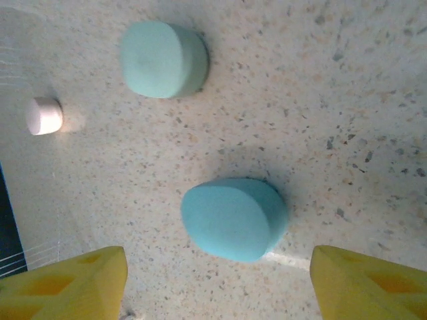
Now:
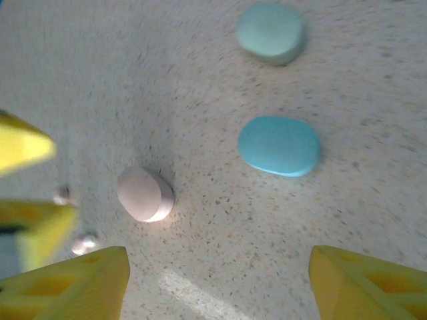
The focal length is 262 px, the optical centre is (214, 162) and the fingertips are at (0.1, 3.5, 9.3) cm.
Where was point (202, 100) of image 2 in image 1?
[146, 160]
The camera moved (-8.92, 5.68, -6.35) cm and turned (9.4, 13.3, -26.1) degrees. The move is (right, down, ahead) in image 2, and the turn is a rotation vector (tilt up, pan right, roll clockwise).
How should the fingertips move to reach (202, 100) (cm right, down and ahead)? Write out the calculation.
Match in image 1: (146, 160)
Lens distortion: small
Corrected for the turn = (146, 160) rotated by (-9.4, -13.3, 26.1) degrees = (76, 156)
Disparity in x = 76 − 202 = -126 px
Pixels from centre = 76 − 214 = -138 px
Depth = (focal length × move right − pixels from centre × move ahead) / disparity = (262 × (-8.92) − (-138) × (-6.35)) / (-126) = (-2337.04 − 876.3) / (-126) = -3213.34 / (-126) = 25.5 cm
Right of the camera = (x − centre x) × depth / focal length = (202 − 214) × 25.5 / 262 = -1.2 cm
Down from the camera = (y − centre y) × depth / focal length = (100 − 162) × 25.5 / 262 = -6.0 cm
From the fingertips = (right, down, depth) − fingertips = (-1.2, -6.0, 25.5) − (0.1, 3.5, 9.3) = (-1.3, -9.5, 16.2) cm
Is that point where the fingertips would close? no
